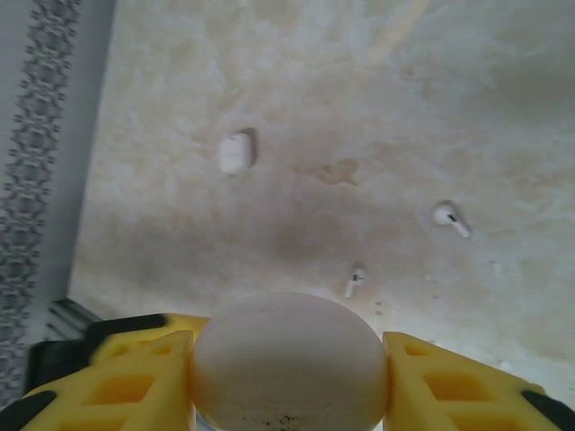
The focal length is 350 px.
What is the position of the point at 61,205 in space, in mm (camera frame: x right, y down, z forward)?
(-441, -28, 682)

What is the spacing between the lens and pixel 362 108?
0.343m

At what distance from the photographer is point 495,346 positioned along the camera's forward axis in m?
0.264

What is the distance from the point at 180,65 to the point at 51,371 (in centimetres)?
46.3

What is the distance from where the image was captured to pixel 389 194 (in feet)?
1.053

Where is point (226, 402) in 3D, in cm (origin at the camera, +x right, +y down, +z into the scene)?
(-1.3, 4.0, 7.7)

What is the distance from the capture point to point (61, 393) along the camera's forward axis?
0.063 m

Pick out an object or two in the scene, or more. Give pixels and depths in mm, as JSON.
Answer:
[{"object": "charging case", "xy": [289, 377], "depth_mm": 75}]

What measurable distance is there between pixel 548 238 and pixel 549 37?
0.493 feet

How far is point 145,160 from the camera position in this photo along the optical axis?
0.547m

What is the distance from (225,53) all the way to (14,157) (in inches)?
17.18

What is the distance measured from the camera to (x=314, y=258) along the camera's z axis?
0.361 meters

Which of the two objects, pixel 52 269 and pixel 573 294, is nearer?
pixel 573 294

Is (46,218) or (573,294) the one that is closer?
(573,294)

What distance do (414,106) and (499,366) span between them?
223 mm

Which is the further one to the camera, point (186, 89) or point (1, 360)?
point (1, 360)

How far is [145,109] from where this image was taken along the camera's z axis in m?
0.558

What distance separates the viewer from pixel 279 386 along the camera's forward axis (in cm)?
7.6
